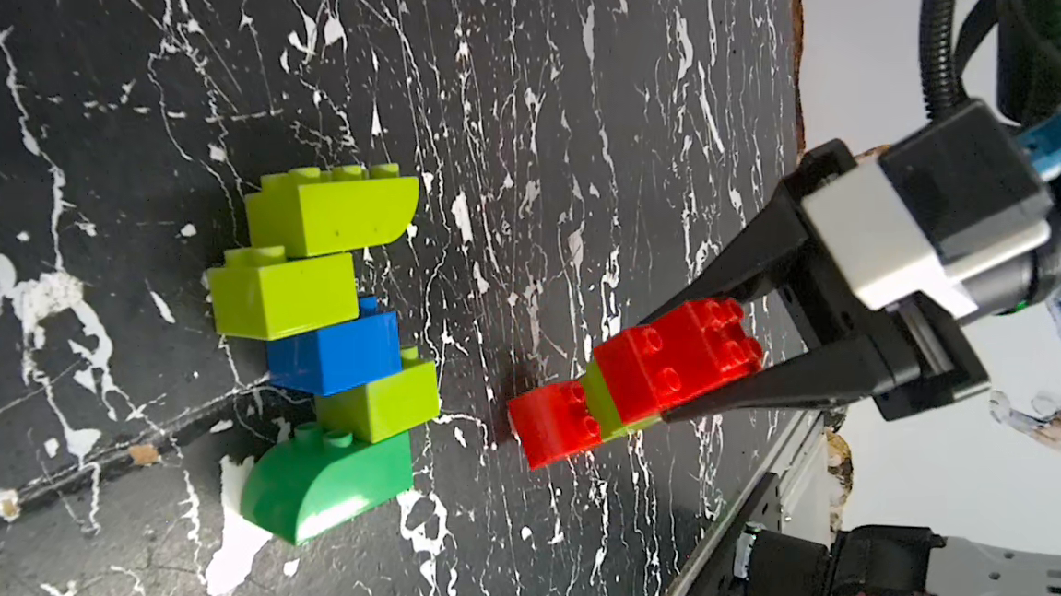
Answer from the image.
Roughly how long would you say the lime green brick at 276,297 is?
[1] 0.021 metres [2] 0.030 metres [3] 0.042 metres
3

